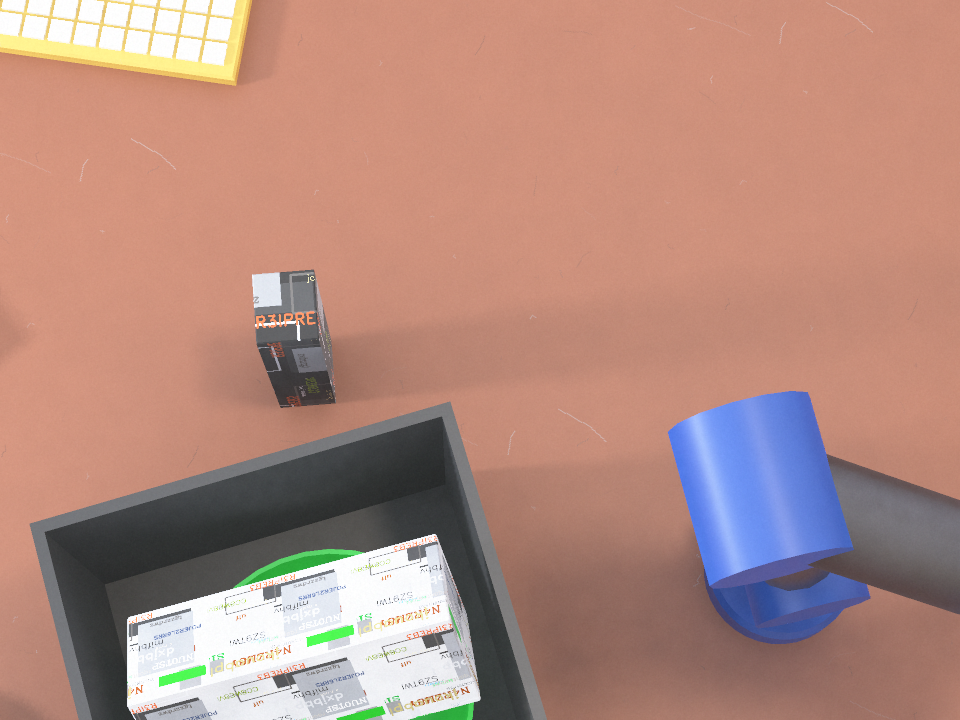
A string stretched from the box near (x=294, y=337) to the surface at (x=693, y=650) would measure 0.4 metres.
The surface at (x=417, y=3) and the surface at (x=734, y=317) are 0.3 metres apart.
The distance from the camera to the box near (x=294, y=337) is 1.3 metres.
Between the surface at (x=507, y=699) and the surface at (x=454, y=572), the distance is 0.1 metres.
